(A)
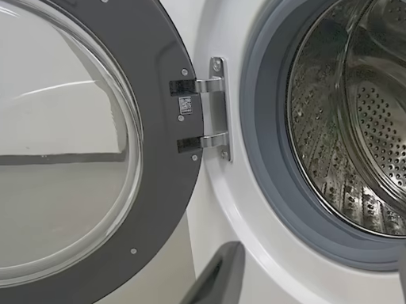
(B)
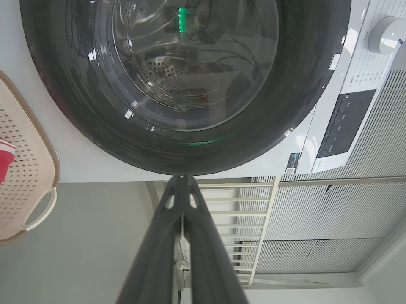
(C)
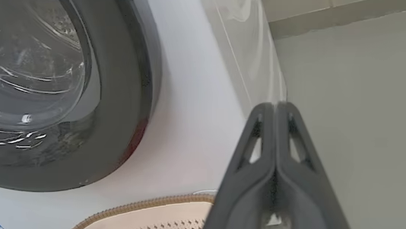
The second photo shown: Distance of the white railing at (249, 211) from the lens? 77.3 inches.
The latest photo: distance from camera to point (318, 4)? 48.6 inches.
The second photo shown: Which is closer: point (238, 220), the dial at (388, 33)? The dial at (388, 33).
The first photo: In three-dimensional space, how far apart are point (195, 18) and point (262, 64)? 4.5 inches.
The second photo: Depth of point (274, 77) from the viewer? 15.1 inches.
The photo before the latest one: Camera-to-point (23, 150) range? 16.3 inches.
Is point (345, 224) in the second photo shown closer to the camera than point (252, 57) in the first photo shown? No.
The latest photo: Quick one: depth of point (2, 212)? 29.5 inches.
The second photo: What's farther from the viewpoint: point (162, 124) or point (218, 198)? Point (218, 198).
